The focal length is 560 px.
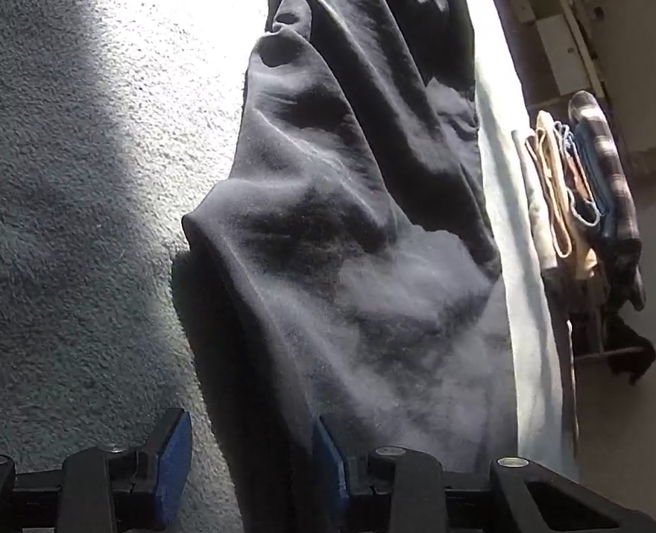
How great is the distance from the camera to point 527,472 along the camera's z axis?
0.304 ft

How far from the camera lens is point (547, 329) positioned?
647mm

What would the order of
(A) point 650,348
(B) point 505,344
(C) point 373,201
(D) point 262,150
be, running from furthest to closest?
1. (A) point 650,348
2. (B) point 505,344
3. (C) point 373,201
4. (D) point 262,150

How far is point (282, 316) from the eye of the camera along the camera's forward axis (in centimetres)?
18.7

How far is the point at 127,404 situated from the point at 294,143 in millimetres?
117

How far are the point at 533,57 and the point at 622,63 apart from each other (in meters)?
0.55

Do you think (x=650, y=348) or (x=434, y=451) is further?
(x=650, y=348)

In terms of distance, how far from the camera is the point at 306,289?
0.21 m

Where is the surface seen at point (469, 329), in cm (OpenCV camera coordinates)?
(10.3, 4.4, 39.3)

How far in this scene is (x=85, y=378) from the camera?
138 millimetres

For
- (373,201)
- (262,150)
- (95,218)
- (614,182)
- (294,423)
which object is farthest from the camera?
(614,182)

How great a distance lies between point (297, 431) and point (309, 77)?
144 mm

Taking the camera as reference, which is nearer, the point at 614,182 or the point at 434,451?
the point at 434,451

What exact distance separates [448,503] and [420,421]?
0.709 ft

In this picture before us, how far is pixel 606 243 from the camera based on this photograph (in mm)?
645

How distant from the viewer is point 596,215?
2.133 feet

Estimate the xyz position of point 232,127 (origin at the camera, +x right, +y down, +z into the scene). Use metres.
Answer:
(-0.037, -0.055, 0.214)

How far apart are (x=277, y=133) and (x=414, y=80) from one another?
0.14m

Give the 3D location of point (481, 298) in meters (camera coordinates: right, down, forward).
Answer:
(0.116, 0.023, 0.409)

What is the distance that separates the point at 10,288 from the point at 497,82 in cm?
76.3

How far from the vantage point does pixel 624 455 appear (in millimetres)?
1572

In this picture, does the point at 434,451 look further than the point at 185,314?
Yes

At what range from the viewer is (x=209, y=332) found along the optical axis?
0.18 metres
